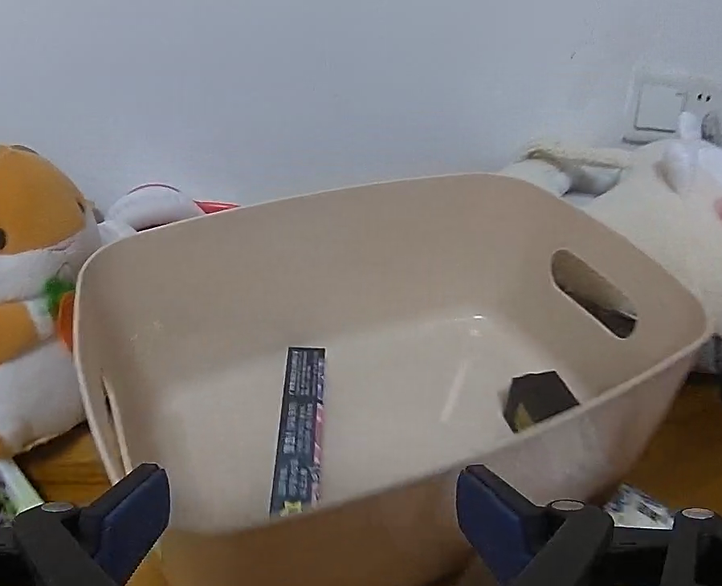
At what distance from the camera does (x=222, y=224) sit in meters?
0.334

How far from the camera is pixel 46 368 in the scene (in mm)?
275

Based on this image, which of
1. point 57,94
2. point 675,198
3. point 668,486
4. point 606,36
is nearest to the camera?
point 668,486

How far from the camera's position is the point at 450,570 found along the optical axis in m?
0.263

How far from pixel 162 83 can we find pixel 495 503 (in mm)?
426

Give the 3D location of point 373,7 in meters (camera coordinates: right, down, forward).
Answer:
(0.014, -0.237, 0.458)

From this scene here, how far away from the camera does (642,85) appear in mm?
573

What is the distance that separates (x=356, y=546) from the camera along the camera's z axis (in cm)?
19.9

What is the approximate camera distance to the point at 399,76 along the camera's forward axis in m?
0.498

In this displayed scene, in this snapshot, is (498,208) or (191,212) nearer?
(498,208)

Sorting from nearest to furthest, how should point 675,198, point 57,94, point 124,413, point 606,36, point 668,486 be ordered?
1. point 124,413
2. point 668,486
3. point 675,198
4. point 57,94
5. point 606,36

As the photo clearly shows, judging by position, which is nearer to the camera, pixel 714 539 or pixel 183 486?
pixel 714 539

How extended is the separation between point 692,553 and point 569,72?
555 mm

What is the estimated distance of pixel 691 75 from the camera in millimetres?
584

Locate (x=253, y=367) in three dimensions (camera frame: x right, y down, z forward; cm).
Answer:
(-7.0, 4.8, 38.3)

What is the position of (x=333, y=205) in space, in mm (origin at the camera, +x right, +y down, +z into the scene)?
(-16, -54, 363)

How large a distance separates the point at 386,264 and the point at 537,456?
0.206m

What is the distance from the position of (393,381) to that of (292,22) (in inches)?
11.42

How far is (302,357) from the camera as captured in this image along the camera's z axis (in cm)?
37.3

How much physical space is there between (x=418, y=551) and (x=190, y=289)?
0.654 feet

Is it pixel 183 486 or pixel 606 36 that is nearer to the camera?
pixel 183 486

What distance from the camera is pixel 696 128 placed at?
1.576 ft

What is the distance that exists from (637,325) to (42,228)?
331mm
